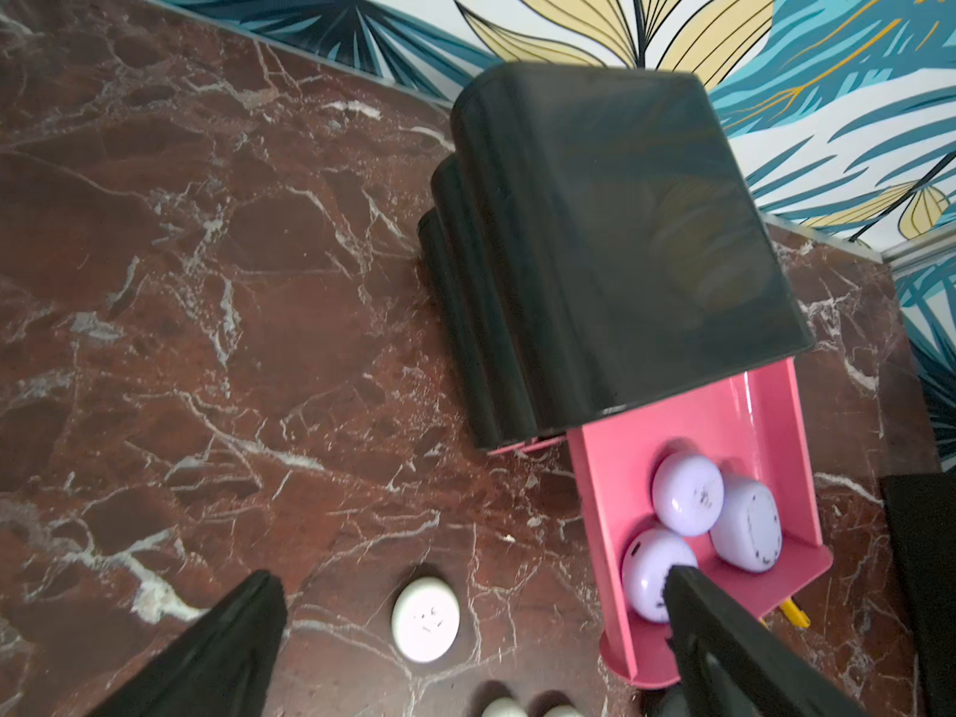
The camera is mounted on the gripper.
- How wide does the white case measure in inches? Roughly is fine.
- approximately 2 in
- From the camera, how far is the white case in inches? Roughly is fine.
- approximately 11 in
